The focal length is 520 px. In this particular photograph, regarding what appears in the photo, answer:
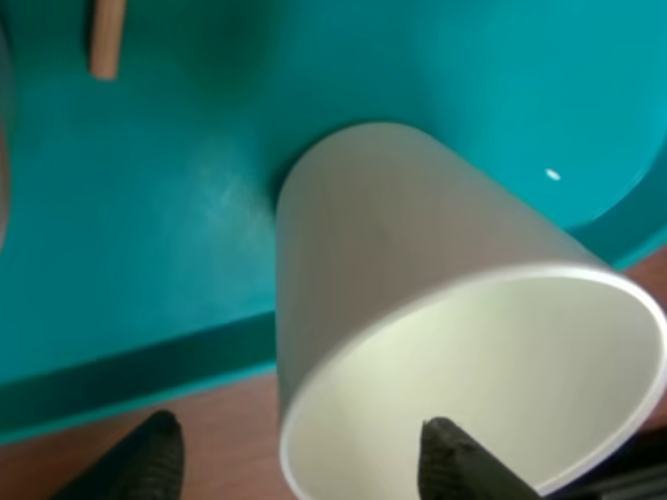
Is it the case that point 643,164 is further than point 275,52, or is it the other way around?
point 643,164

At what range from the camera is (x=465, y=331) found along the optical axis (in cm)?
14.0

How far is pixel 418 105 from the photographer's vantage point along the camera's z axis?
0.499 feet

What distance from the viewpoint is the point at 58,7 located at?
0.389 ft

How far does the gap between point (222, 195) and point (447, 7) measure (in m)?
0.081

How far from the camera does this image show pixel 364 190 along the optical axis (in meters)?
0.115

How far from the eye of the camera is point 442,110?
0.154 m

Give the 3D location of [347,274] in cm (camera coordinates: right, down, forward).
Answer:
(0.2, 0.4, 9.5)

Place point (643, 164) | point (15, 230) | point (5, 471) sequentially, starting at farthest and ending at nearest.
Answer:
point (5, 471)
point (643, 164)
point (15, 230)

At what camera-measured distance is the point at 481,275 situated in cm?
8.0

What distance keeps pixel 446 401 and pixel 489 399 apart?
1.1cm

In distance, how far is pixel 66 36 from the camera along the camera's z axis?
0.402 feet

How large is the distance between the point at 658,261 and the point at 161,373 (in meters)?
0.195

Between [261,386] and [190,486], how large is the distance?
0.076m

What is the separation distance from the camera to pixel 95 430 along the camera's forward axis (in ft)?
0.688

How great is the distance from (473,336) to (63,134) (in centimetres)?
12.1

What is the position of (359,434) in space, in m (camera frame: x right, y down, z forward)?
(0.006, 0.044, 0.126)

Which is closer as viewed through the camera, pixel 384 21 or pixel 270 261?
pixel 384 21

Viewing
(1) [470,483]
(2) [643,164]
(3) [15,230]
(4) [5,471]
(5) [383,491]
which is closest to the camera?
(1) [470,483]

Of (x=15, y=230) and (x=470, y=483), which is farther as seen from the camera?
(x=15, y=230)

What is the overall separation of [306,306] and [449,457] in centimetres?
3.7

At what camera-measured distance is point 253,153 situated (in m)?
0.150

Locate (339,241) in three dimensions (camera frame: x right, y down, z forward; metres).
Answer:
(0.001, -0.002, 0.105)
